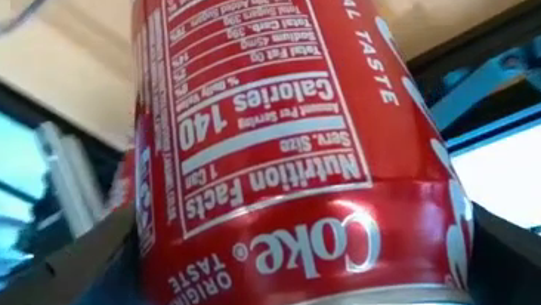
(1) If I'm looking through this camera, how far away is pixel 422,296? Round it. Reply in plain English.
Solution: Depth: 7 cm.
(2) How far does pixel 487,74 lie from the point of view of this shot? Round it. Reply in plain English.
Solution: Roughly 26 cm.
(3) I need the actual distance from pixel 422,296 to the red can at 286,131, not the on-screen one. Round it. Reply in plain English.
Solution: Roughly 3 cm in a straight line.
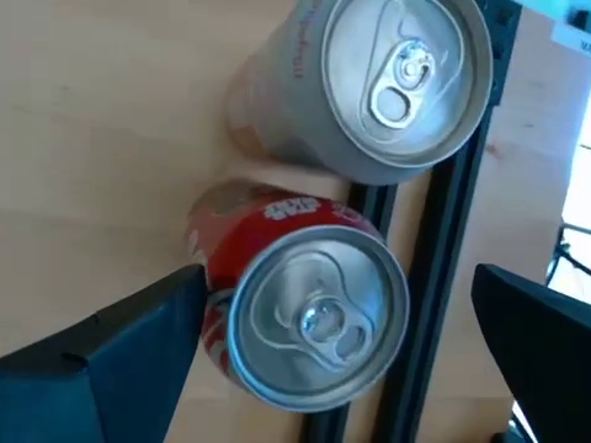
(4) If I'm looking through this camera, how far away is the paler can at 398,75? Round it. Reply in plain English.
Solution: Depth: 12 cm.
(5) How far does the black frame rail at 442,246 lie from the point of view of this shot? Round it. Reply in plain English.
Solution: Roughly 26 cm.
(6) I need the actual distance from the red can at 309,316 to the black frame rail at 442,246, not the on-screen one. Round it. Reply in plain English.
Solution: Roughly 17 cm in a straight line.
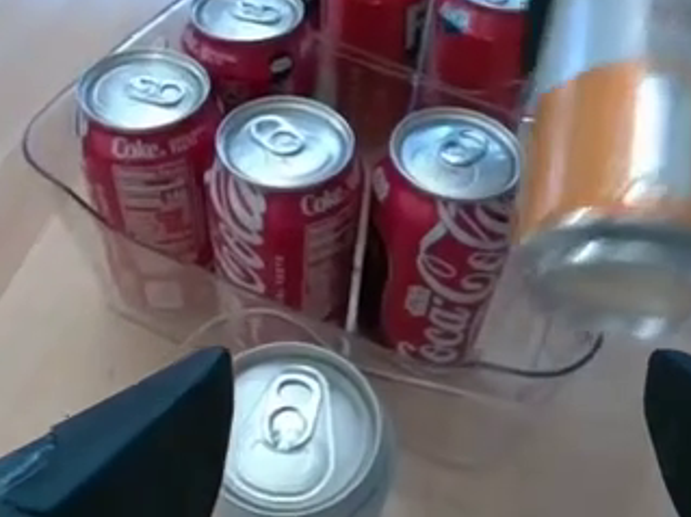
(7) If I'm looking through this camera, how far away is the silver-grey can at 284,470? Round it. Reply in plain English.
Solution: Depth: 19 cm.
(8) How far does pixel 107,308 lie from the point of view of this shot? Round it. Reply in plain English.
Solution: Roughly 37 cm.
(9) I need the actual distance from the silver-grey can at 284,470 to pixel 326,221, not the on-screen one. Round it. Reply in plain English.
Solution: Roughly 11 cm in a straight line.
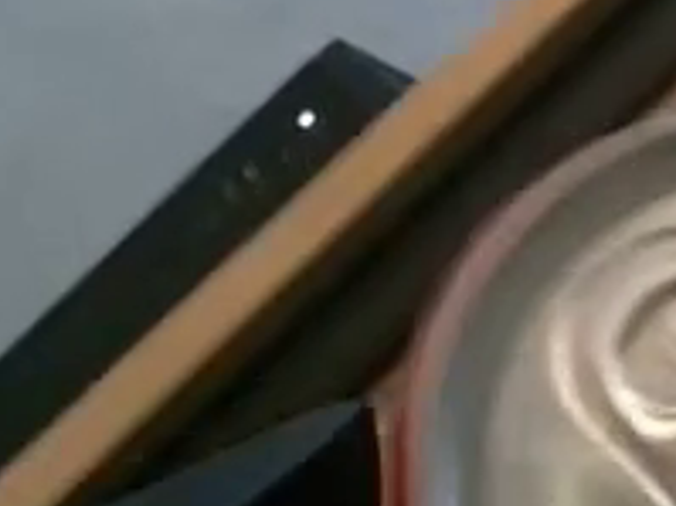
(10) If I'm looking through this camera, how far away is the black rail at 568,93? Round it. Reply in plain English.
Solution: Depth: 20 cm.
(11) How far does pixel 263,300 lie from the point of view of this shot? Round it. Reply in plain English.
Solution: Roughly 20 cm.
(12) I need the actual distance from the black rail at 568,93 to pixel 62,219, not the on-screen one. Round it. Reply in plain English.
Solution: Roughly 94 cm in a straight line.
